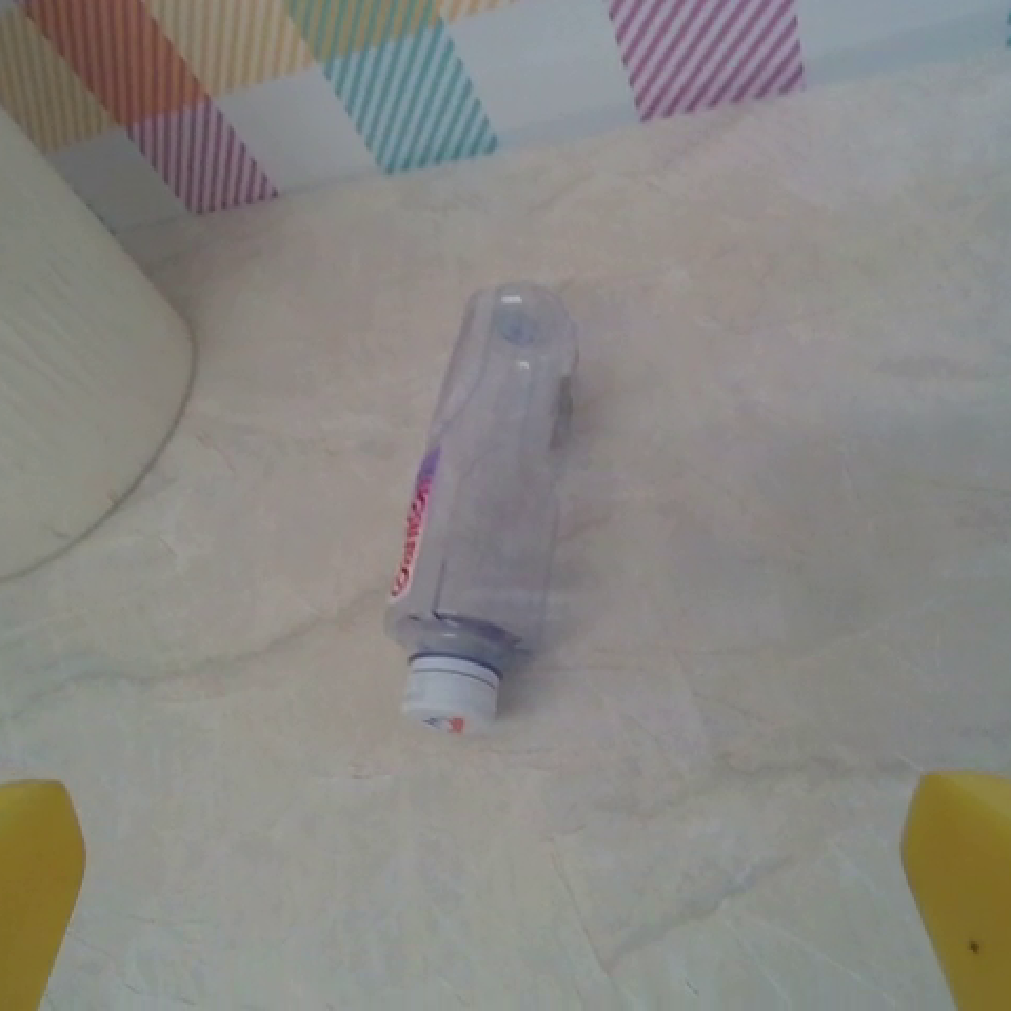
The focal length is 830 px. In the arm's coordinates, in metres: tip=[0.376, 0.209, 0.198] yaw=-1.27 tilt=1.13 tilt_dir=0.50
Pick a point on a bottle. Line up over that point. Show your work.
Bottle: at (470, 588)
Going straight down, the gripper lands at: (746, 992)
Offset right in the image ≈ -0.060 m
Offset up in the image ≈ 0.116 m
Image right, in the arm's axes = (cos(yaw), sin(yaw)) = (cos(-1.27), sin(-1.27)) = (0.296, -0.955)
Image up, in the arm's axes = (-sin(yaw), cos(yaw)) = (0.955, 0.296)
Move = offset right * image right + offset up * image up = -0.060 * (0.296, -0.955) + 0.116 * (0.955, 0.296) = (0.093, 0.092) m
Goal = tip + move = (0.376, 0.209) + (0.093, 0.092) = (0.469, 0.301) m
Distance to move = sqrt(0.093^2 + 0.092^2) = 0.131 m
Lined up before moving (within 0.02 m)? 0.131 >= 0.02, so no
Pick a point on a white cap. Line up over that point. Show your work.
White cap: at (451, 694)
Going straight down, the gripper lands at: (746, 992)
Offset right in the image ≈ -0.073 m
Offset up in the image ≈ 0.086 m
Image right, in the arm's axes = (cos(yaw), sin(yaw)) = (cos(-1.27), sin(-1.27)) = (0.296, -0.955)
Image up, in the arm's axes = (-sin(yaw), cos(yaw)) = (0.955, 0.296)
Move = offset right * image right + offset up * image up = -0.073 * (0.296, -0.955) + 0.086 * (0.955, 0.296) = (0.061, 0.095) m
Goal = tip + move = (0.376, 0.209) + (0.061, 0.095) = (0.437, 0.304) m
Distance to move = sqrt(0.061^2 + 0.095^2) = 0.113 m
Lined up before moving (within 0.02 m)? 0.113 >= 0.02, so no
